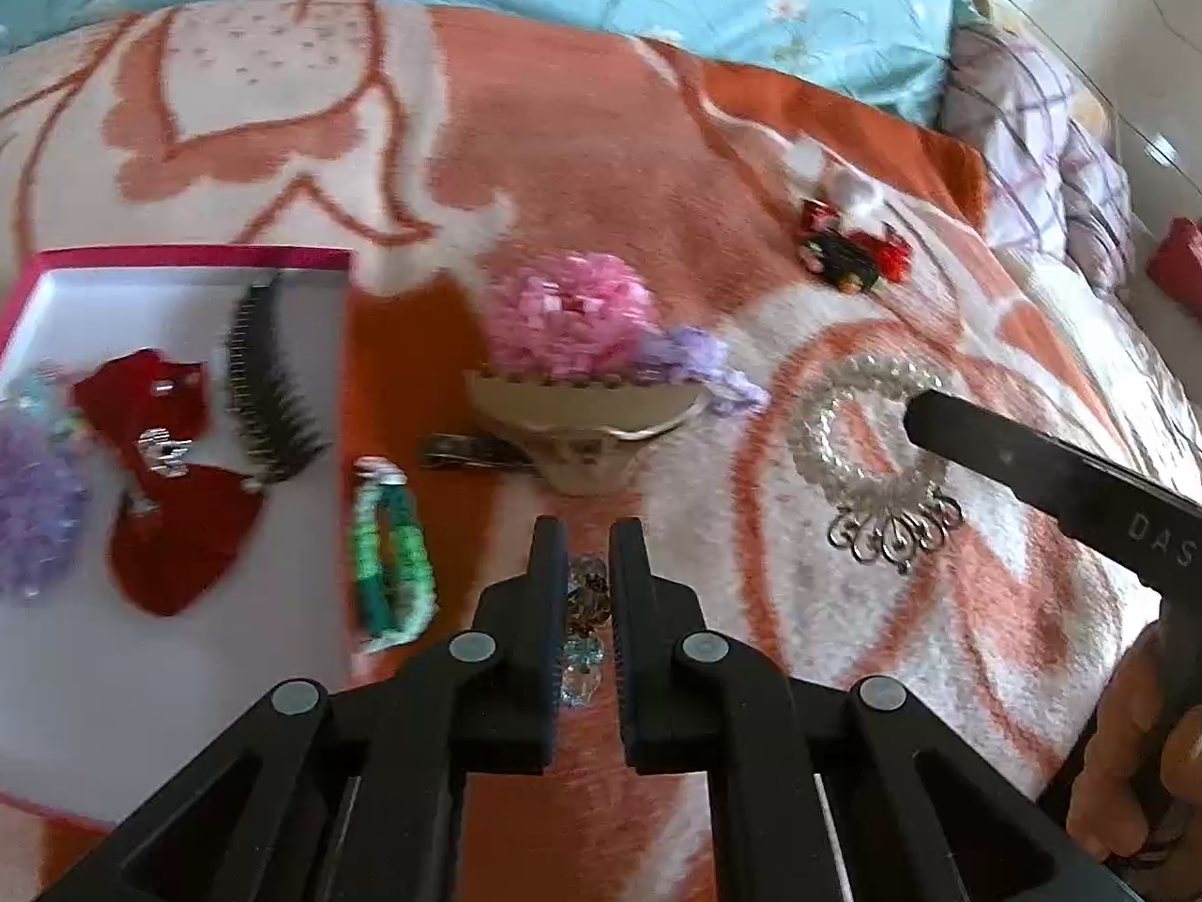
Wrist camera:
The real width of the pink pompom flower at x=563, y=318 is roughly 8.6 cm.
